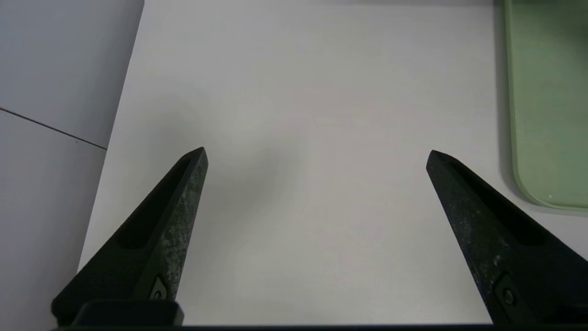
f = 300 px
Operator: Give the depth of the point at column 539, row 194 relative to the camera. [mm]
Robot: about 273mm
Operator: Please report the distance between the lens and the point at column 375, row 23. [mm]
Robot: about 334mm
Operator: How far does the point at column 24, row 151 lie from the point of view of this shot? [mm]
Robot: about 270mm
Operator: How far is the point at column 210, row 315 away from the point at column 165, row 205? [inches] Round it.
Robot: about 9in
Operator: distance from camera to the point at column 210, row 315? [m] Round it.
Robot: about 0.28m
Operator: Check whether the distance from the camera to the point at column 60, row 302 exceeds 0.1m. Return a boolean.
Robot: false
